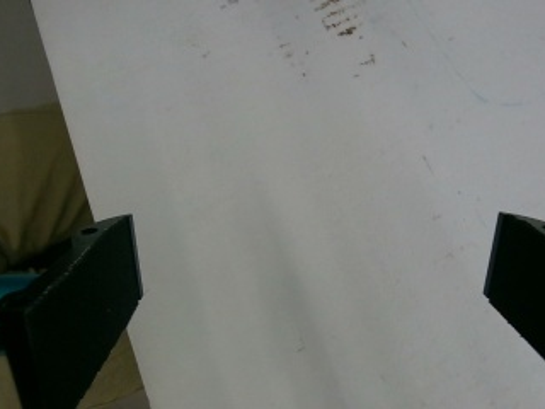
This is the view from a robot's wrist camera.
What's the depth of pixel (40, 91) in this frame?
approx. 1054 millimeters

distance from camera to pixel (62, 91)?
approx. 297 millimeters

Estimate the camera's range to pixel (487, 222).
approx. 254 millimeters

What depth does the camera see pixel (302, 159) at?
approx. 272 millimeters

